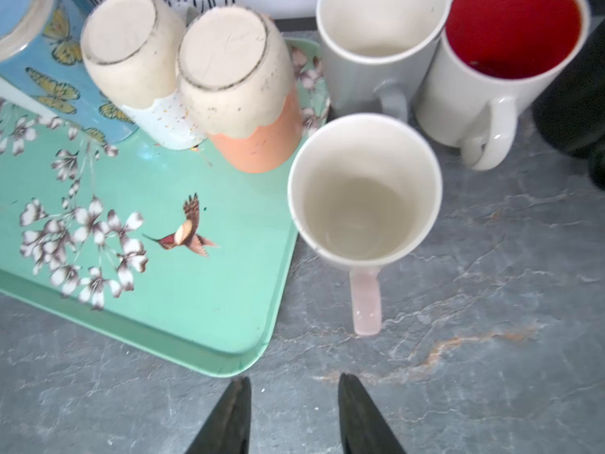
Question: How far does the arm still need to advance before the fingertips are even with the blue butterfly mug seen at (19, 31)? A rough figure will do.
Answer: 7in.

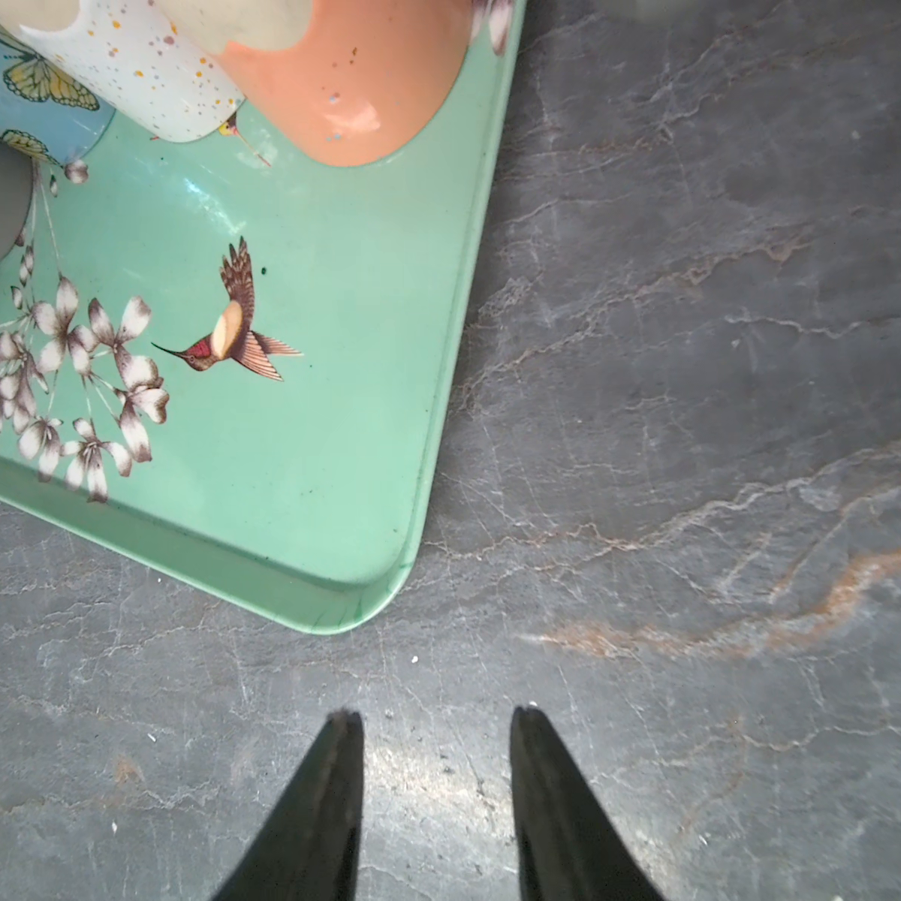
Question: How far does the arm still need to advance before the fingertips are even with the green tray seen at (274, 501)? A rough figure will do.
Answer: 5in.

